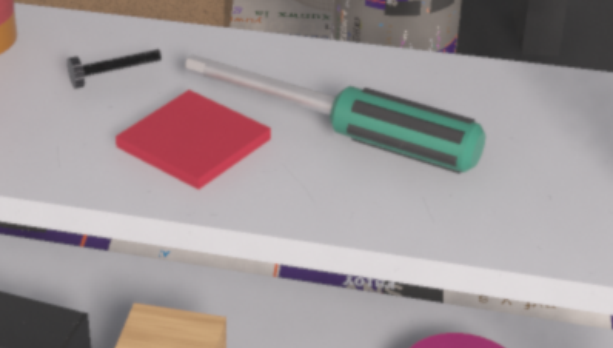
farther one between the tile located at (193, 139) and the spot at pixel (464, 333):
The spot at pixel (464, 333).
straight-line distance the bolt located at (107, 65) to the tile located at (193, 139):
6.7 centimeters.
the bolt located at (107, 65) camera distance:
62.2 centimeters.
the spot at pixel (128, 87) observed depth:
62.4 centimeters.
